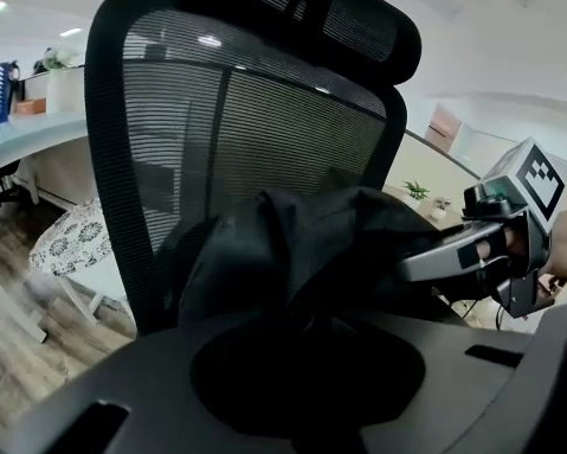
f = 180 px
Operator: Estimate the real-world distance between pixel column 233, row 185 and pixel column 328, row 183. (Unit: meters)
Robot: approximately 0.175 meters
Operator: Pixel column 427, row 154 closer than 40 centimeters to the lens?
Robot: nope
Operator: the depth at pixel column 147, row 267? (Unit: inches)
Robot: approximately 8.8 inches
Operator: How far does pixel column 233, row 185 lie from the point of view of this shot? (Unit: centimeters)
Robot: approximately 25.8 centimeters
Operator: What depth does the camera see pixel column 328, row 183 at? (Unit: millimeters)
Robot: approximately 326 millimeters
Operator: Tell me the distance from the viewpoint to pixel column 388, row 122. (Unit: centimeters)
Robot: approximately 30.1 centimeters
